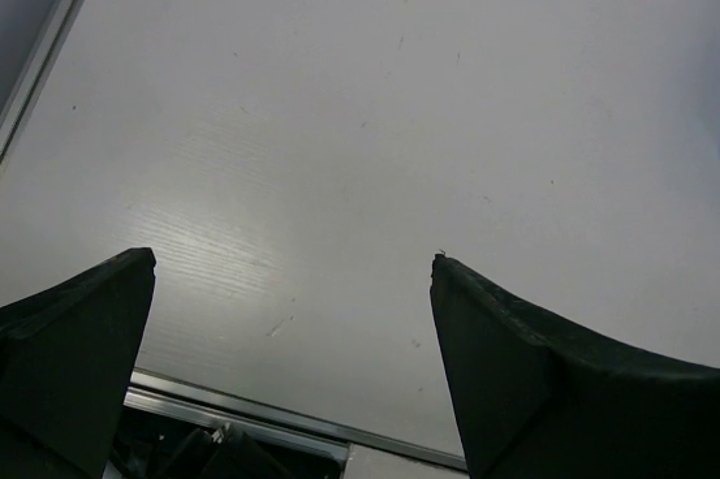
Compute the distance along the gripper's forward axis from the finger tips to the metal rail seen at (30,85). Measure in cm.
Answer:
Roughly 29.5 centimetres.
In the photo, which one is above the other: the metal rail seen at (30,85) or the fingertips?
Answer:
The metal rail seen at (30,85).
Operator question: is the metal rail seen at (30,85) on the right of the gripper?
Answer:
No.
